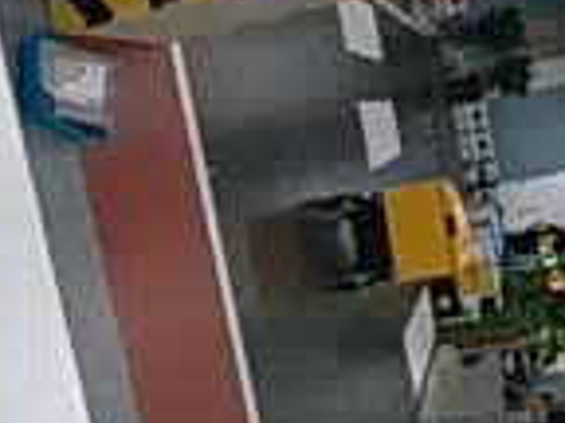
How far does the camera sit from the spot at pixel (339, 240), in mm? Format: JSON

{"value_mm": 4954}

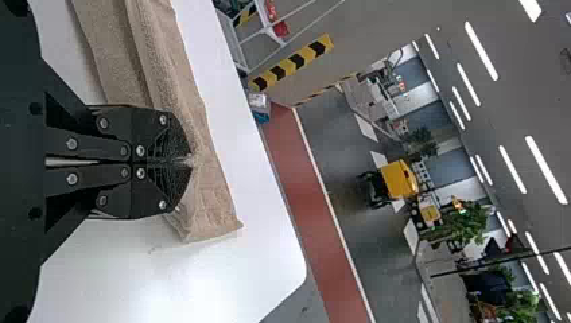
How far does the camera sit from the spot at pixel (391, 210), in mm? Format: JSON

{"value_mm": 5854}

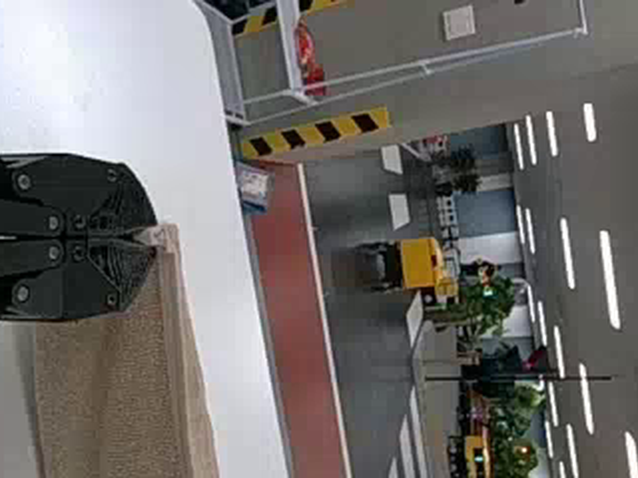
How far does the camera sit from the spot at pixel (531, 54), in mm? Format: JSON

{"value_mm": 1806}

